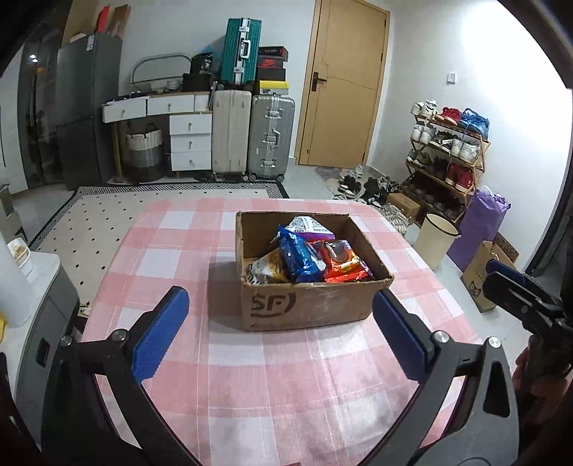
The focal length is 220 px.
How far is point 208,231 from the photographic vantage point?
475mm

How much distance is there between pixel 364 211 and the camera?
0.643 metres

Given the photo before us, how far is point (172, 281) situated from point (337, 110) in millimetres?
2448

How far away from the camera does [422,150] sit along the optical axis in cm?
159.8

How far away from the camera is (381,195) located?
67.72 inches

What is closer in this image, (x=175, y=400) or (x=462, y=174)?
(x=175, y=400)

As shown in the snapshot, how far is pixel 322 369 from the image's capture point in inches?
9.65

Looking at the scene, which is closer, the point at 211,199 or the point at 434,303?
the point at 434,303

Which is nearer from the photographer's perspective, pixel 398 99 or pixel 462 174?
pixel 462 174

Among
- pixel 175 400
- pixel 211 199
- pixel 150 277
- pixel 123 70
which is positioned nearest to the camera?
pixel 175 400

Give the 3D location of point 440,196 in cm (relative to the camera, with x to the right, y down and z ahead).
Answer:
(130.7, -24.5, 143.8)

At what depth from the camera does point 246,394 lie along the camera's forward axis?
0.208 meters

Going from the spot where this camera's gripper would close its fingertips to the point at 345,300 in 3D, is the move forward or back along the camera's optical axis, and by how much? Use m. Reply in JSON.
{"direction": "forward", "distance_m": 0.138}

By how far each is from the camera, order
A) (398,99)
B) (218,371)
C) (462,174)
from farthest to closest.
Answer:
(398,99) > (462,174) > (218,371)

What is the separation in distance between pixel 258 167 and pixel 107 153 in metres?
1.435

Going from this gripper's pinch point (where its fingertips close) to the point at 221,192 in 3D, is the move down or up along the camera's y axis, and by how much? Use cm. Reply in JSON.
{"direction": "up", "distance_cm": 29.3}

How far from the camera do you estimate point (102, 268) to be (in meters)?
0.835

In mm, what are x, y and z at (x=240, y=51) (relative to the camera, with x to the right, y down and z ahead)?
(-298, -1340, 1278)

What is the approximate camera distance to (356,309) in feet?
0.953

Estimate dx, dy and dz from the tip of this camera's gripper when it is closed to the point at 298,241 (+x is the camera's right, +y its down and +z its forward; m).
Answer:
(0.023, -0.016, 0.135)

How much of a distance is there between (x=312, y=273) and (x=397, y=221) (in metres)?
1.404

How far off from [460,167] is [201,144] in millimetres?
1998

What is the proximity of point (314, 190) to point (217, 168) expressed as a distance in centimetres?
85.1

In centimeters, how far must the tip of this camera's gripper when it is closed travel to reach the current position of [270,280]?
14.2

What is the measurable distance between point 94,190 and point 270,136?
1.650 metres

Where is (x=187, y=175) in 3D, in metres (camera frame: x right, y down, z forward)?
(-0.805, -0.443, 1.785)

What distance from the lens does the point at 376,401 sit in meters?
0.199
